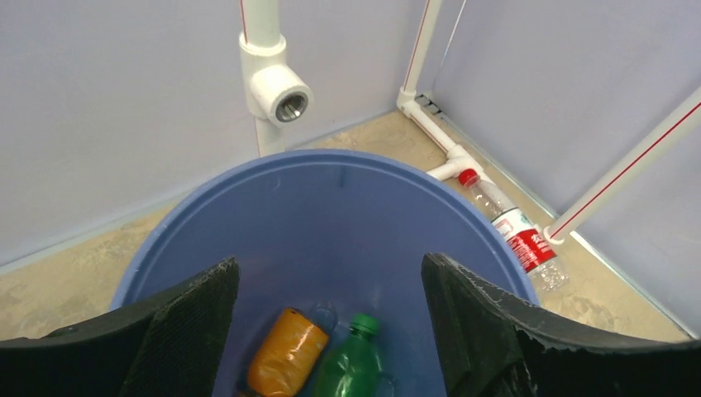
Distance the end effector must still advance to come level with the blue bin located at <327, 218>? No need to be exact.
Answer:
12 centimeters
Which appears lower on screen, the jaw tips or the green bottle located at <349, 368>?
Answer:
the green bottle located at <349, 368>
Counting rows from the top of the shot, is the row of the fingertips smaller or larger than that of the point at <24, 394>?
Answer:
smaller
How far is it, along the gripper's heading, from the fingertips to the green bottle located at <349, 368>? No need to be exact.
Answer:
2 centimeters
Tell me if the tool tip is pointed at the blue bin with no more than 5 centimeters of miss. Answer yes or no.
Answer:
no
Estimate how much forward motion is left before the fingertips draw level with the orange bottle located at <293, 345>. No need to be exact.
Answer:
5 centimeters
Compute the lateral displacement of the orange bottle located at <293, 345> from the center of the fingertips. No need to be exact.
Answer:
left: 5 centimeters
